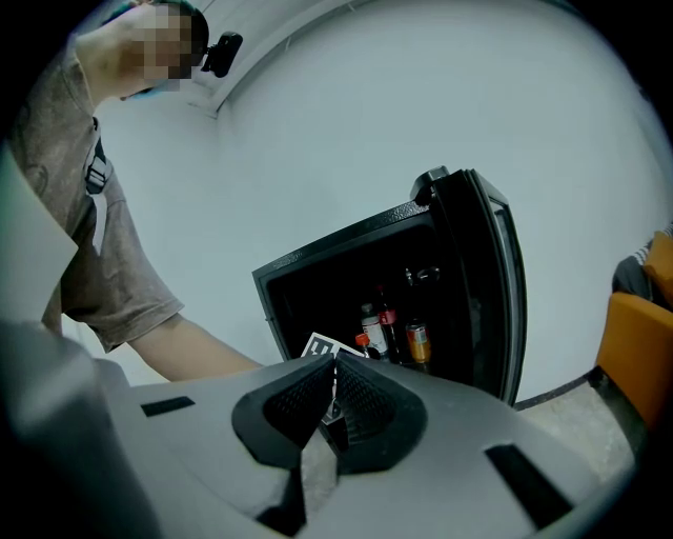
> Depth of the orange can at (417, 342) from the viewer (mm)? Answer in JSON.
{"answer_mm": 402}
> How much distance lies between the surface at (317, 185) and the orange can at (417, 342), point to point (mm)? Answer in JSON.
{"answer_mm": 725}
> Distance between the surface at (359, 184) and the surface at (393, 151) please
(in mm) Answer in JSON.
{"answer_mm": 199}
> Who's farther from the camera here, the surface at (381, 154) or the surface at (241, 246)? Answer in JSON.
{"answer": "surface at (241, 246)"}
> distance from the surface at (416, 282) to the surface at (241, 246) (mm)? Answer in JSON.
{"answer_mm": 986}
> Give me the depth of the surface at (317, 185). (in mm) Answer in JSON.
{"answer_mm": 671}
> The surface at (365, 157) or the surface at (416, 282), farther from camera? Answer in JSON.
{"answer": "surface at (365, 157)"}
